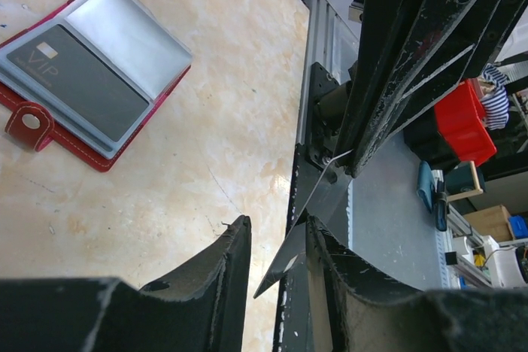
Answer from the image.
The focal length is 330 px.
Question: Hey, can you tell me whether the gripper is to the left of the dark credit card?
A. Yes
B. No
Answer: B

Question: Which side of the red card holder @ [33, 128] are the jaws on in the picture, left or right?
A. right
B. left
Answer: A

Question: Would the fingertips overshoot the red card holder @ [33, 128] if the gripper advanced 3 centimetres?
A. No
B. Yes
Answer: A

